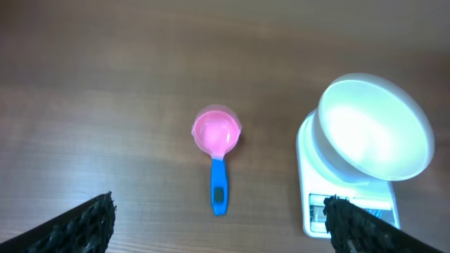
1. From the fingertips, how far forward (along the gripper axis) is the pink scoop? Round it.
29 centimeters.
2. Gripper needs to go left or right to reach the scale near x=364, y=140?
Hmm, right.
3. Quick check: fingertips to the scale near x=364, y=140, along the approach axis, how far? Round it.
It's 26 centimeters.
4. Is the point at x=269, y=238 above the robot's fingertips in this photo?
No.
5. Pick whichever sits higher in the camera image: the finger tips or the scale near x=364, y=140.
The scale near x=364, y=140 is higher in the camera image.
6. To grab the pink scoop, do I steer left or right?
I'd say left.
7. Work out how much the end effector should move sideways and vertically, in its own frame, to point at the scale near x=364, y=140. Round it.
The gripper should go 24 centimeters right and 12 centimeters down.
